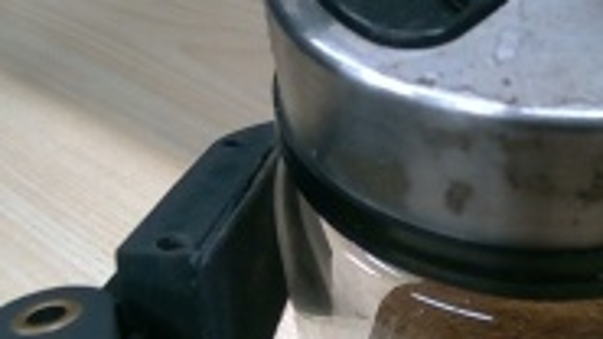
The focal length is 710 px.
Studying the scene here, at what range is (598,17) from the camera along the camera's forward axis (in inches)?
1.98

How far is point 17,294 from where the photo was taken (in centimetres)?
22.8

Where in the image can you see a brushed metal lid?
(545, 40)

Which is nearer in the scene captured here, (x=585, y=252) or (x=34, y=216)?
(x=585, y=252)

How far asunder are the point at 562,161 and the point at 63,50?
12.96 inches

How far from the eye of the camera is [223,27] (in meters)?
0.346

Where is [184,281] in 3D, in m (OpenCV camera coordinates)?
(-0.009, 0.009, 0.063)

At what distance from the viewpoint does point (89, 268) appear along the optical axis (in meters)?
0.232

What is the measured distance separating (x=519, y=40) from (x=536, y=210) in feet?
0.041

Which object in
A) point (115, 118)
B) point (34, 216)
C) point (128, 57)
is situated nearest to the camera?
point (34, 216)

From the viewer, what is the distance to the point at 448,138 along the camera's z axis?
0.157 feet

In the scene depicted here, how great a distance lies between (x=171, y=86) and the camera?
1.014 feet

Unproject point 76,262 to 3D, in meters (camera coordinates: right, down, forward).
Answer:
(-0.066, 0.028, 0.235)

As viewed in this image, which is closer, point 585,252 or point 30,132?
point 585,252

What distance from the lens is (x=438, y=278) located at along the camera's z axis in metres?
0.056

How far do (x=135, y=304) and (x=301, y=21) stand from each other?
0.094 feet

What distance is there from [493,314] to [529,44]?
0.022m

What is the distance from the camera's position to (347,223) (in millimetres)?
59
